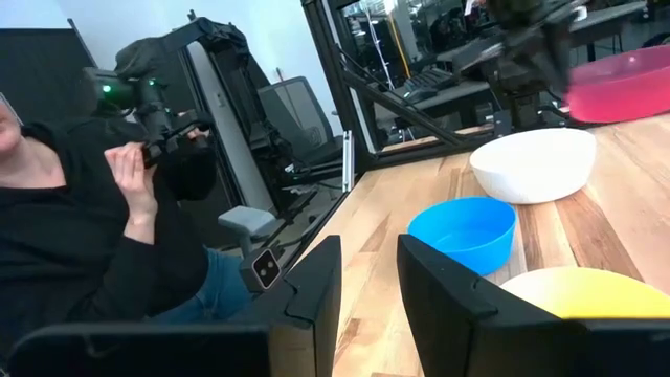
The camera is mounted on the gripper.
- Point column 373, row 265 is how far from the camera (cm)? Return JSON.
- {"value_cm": 43.2}
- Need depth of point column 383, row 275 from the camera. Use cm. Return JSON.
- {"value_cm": 40.5}
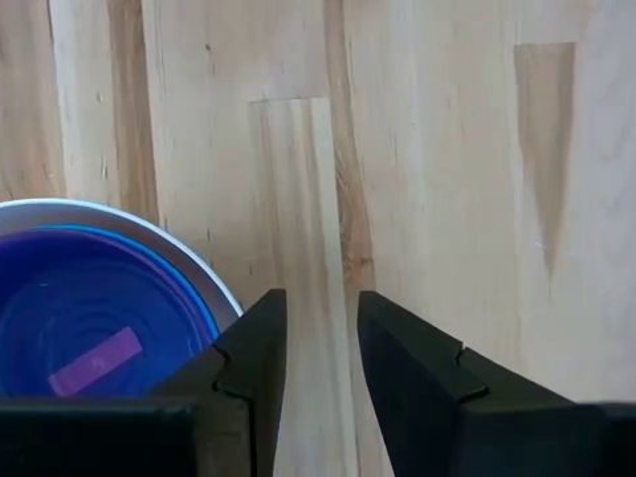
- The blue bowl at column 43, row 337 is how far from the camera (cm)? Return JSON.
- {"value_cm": 18.5}
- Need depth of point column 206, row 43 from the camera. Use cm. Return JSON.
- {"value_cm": 20.8}
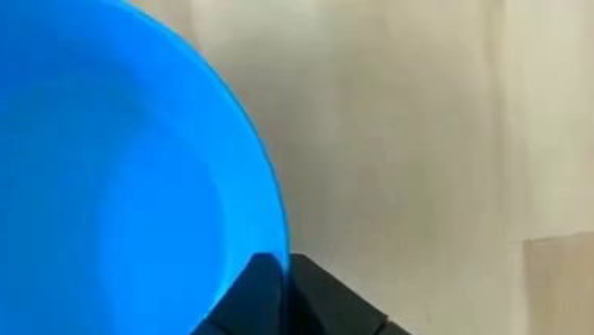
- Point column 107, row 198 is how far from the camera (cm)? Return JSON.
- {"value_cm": 13.6}
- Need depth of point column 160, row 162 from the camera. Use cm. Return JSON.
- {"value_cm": 13.6}
